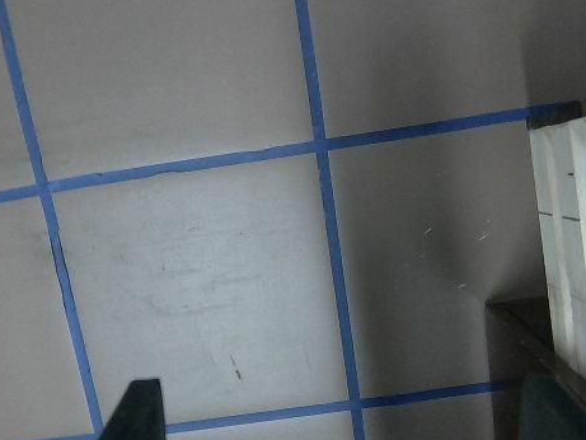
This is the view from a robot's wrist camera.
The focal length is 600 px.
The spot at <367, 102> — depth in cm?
The z-distance from the camera to the spot at <367, 102> is 48.7 cm.
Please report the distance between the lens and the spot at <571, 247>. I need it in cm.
Along the camera's viewing axis, the spot at <571, 247> is 40.0 cm out.
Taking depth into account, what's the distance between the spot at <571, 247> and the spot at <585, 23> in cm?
The straight-line distance between the spot at <571, 247> and the spot at <585, 23> is 19.2 cm.
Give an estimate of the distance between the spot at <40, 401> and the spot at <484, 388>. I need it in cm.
From the spot at <40, 401> to the spot at <484, 388> it is 40.5 cm.
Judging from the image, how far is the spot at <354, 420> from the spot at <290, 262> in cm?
The real-world distance between the spot at <354, 420> and the spot at <290, 262> is approximately 16.0 cm.
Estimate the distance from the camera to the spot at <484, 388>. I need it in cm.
The spot at <484, 388> lies at roughly 53.1 cm from the camera.
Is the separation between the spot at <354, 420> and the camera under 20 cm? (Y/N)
N
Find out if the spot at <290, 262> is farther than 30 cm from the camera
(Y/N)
Y
